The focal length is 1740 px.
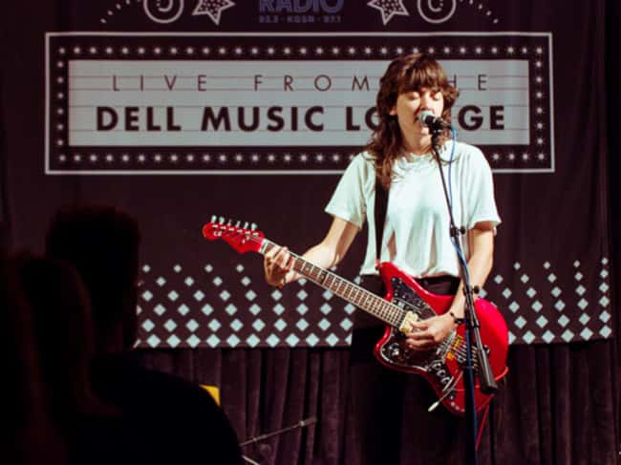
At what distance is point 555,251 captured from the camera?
851 cm

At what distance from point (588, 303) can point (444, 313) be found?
93.0 inches

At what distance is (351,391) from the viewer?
6174 mm

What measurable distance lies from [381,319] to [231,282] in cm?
227

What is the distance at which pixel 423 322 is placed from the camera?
247 inches

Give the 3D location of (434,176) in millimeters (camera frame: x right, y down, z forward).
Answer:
(459, -209, 6454)

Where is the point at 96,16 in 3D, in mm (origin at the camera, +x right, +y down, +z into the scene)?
(-1065, -1076, 8678)

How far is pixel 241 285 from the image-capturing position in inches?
333

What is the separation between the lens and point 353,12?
8.72m

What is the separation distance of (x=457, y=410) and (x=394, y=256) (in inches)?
24.3

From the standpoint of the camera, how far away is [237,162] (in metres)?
8.62

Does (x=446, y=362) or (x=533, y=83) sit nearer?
(x=446, y=362)

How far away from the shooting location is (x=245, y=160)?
8616 mm

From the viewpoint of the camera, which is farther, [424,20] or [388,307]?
[424,20]

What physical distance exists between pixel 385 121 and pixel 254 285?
2013 mm

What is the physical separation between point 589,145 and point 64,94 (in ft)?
8.58

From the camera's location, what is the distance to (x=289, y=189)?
8569 mm

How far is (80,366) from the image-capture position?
2.21 metres

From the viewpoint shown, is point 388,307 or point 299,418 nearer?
point 388,307

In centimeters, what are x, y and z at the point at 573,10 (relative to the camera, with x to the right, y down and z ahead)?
(133, -112, 876)

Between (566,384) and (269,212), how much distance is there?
1.70m
